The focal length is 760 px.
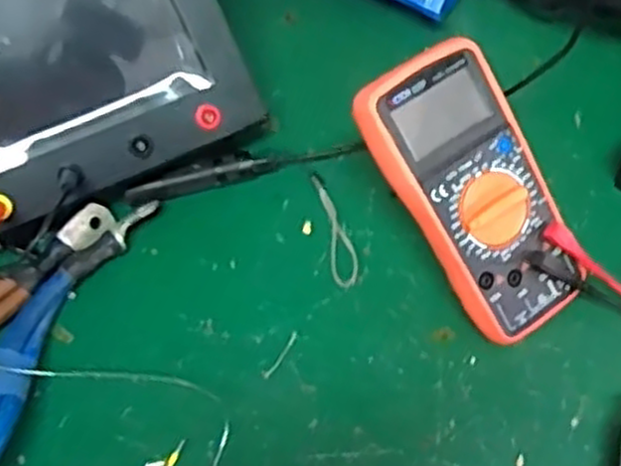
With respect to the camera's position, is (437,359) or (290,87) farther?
(290,87)

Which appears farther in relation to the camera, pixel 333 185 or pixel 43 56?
pixel 333 185

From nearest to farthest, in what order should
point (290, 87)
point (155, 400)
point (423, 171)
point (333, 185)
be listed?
point (423, 171), point (155, 400), point (333, 185), point (290, 87)

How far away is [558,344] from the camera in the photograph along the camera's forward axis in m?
0.45

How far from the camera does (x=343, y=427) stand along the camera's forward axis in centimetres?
44.2

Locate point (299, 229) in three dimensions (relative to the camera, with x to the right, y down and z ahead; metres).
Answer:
(-0.005, -0.002, 0.518)

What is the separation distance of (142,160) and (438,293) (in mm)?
202

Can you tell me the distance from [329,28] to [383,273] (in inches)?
8.59

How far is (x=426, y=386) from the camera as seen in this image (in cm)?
44.7

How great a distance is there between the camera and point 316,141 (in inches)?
22.20

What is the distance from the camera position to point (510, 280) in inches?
16.95

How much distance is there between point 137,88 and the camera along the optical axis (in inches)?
19.43

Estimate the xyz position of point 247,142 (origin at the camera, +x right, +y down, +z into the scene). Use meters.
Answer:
(-0.040, -0.061, 0.547)

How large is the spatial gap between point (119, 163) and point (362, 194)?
0.502 ft

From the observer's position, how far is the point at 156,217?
1.763ft

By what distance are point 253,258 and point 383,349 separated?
10.8 centimetres

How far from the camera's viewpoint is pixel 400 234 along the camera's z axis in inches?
19.93

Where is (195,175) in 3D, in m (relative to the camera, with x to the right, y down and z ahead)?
(-0.073, -0.037, 0.534)

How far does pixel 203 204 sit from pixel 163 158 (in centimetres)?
4.3

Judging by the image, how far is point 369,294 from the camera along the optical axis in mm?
484

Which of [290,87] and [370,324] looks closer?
[370,324]

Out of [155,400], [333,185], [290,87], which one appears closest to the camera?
[155,400]

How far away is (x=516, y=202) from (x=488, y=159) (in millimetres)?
31
